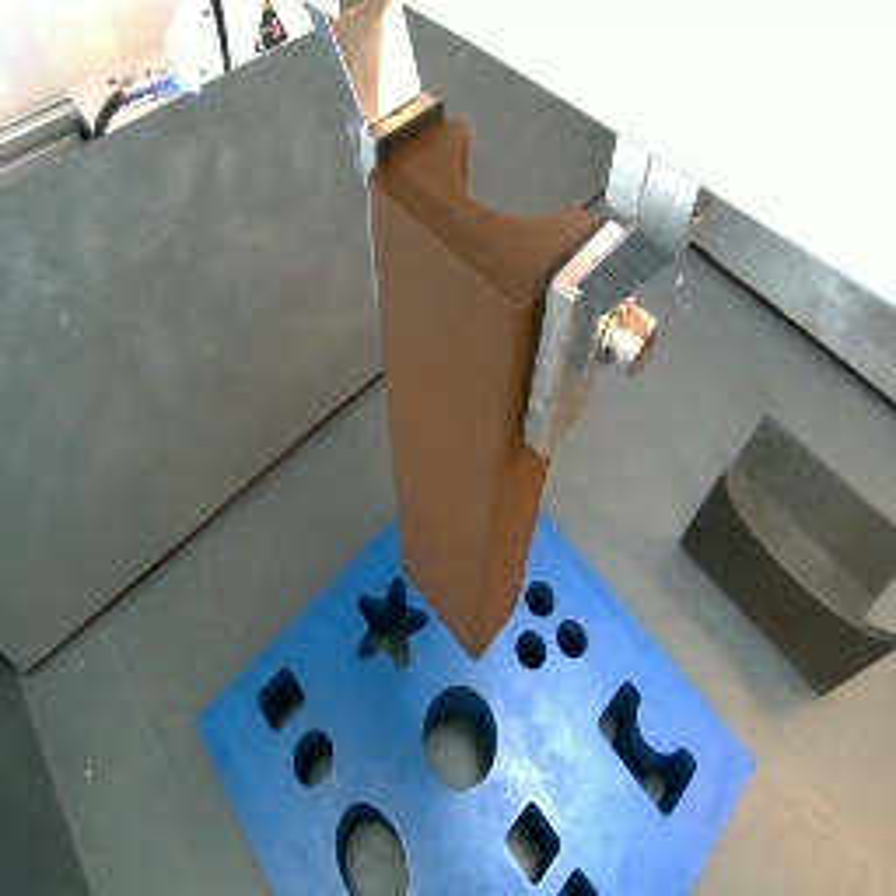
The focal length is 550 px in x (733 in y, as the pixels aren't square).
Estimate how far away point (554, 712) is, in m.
0.317
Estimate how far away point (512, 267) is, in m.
0.115
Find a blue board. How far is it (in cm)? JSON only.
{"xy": [698, 827], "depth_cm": 29.2}
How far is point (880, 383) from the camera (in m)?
0.486
